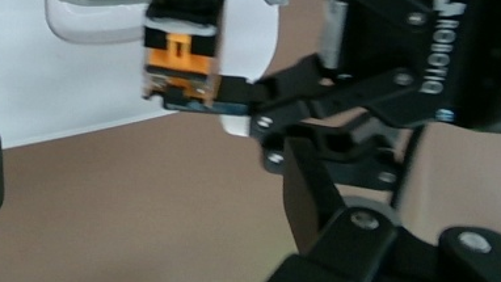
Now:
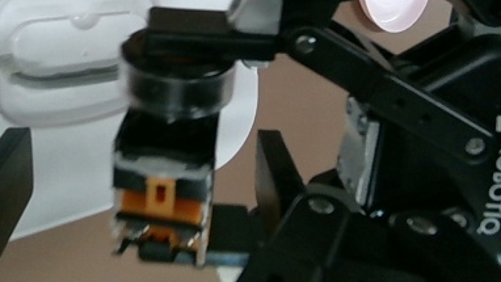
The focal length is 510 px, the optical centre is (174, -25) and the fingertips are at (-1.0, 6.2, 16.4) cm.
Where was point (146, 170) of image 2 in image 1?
[168, 27]
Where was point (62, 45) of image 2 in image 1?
out of view
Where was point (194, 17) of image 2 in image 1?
out of view
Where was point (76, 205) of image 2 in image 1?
[117, 111]
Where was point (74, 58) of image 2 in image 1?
out of view
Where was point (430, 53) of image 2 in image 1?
out of view
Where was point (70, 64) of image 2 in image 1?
out of view
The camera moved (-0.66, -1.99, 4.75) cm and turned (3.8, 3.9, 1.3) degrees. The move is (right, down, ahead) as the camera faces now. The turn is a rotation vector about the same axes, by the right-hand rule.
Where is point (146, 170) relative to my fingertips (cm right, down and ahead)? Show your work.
In image 1: (168, 27)
Lens distortion: small
Without the rotation = (168, 27) rotated by (-3.8, -3.9, -1.3) degrees = (135, 62)
Disparity in y = 62 - 170 = -108 px
Pixels from centre = 62 - (-25) = 87 px
Depth = (focal length · move down - pixels from centre · move ahead) / disparity = (510 · (-1.99) - 87 · 4.75) / (-108) = (-1014.9 - 413.25) / (-108) = -1428.15 / (-108) = 13.2 cm
Right of the camera = (x - centre x) · depth / focal length = (146 - 174) · 13.2 / 510 = -0.7 cm
Down from the camera = (y - centre y) · depth / focal length = (170 - (-25)) · 13.2 / 510 = 5.0 cm
Offset = (right, down, depth) - fingertips = (-0.7, 5.0, 13.2) - (-1.0, 6.2, 16.4) = (0.3, -1.2, -3.2) cm
Is that point where the fingertips would close? maybe
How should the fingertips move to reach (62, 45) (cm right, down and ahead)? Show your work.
In image 1: out of view, so can't triangulate
Depth by eye ≈ 33.5 cm
Right of the camera = (x - centre x) · depth / focal length = (62 - 174) · 33.5 / 510 = -7.4 cm
Down from the camera = (y - centre y) · depth / focal length = (45 - (-25)) · 33.5 / 510 = 4.6 cm
Offset = (right, down, depth) - fingertips = (-7.4, 4.6, 33.5) - (-1.0, 6.2, 16.4) = (-6.4, -1.6, 17.1) cm
Is that point where the fingertips would close? no
